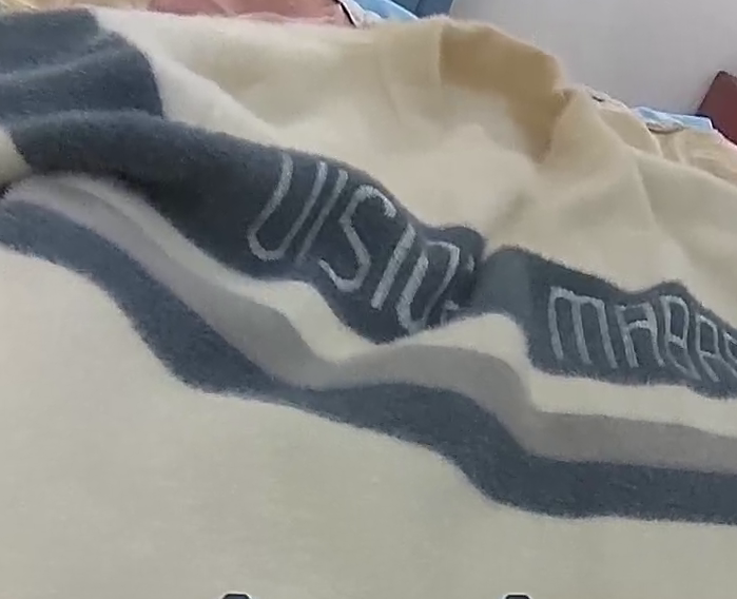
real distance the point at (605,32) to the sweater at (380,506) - 229.8 cm.
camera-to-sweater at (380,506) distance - 25.0 cm.
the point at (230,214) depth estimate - 33.0 cm.
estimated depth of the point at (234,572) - 20.3 cm.
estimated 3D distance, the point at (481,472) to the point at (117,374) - 13.4 cm.
